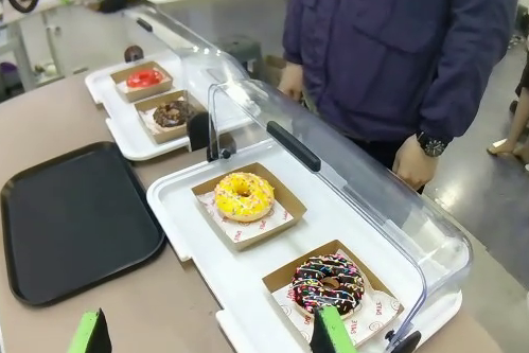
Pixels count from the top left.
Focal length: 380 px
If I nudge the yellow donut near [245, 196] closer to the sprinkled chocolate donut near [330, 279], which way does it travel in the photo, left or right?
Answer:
right
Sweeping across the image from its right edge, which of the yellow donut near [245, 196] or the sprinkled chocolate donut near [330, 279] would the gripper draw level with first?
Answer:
the sprinkled chocolate donut
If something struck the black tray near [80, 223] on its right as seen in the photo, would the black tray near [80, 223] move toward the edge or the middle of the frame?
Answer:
the edge
